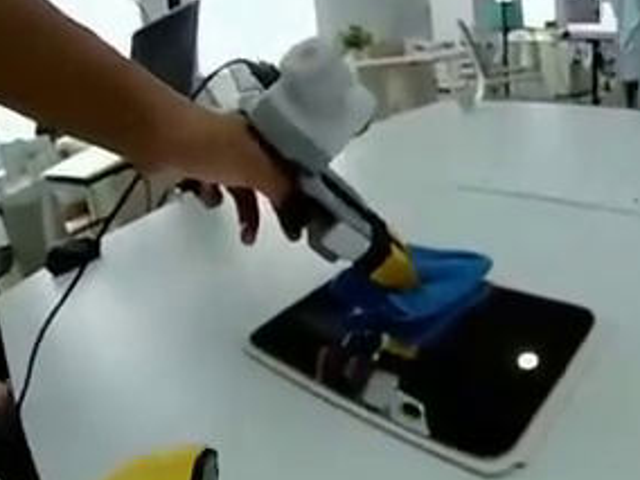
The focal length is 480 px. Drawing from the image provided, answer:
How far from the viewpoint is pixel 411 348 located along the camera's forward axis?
0.32 m

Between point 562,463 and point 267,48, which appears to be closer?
point 562,463

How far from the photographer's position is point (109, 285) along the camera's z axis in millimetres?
553

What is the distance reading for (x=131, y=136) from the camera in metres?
0.28

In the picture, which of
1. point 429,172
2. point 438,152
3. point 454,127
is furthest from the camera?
point 454,127

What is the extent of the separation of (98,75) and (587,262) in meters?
0.41

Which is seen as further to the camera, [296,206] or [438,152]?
[438,152]

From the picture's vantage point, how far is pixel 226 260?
1.778ft

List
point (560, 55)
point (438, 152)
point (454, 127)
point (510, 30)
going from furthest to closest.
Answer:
point (560, 55), point (510, 30), point (454, 127), point (438, 152)

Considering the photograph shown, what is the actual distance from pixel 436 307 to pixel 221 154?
185 millimetres

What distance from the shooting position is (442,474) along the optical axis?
0.22 m

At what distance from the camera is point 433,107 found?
1.22 metres

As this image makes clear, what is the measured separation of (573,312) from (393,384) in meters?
0.14

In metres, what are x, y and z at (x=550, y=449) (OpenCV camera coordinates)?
(0.115, 0.112, 0.210)

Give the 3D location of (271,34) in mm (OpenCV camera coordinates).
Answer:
(-642, -2262, 4981)

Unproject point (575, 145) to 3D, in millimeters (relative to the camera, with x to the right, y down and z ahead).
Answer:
(417, -162, 693)

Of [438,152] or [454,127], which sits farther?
[454,127]

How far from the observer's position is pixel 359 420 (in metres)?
0.27

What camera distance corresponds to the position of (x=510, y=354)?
0.923ft

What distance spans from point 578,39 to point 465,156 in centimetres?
269.5

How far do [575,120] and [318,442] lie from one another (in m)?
0.87

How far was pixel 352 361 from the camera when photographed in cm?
31.8

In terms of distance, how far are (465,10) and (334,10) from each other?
1613 mm
